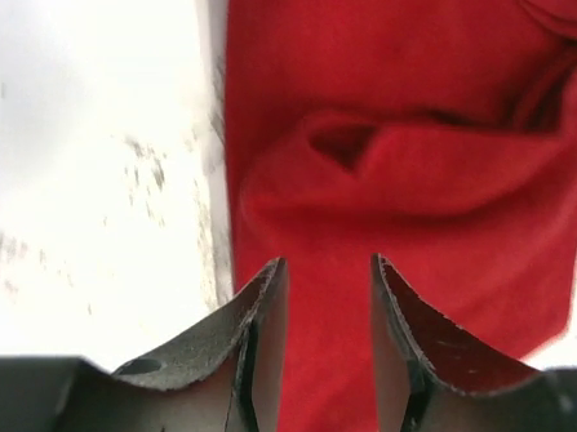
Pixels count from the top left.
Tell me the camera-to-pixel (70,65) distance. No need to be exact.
approx. 0.16 metres
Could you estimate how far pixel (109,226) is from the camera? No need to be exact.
approx. 0.19 metres
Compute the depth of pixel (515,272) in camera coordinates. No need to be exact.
approx. 0.29 metres
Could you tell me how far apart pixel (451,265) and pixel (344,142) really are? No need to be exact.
approx. 0.09 metres
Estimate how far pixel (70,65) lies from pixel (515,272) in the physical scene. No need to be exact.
approx. 0.25 metres
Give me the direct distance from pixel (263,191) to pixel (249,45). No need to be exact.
approx. 0.05 metres
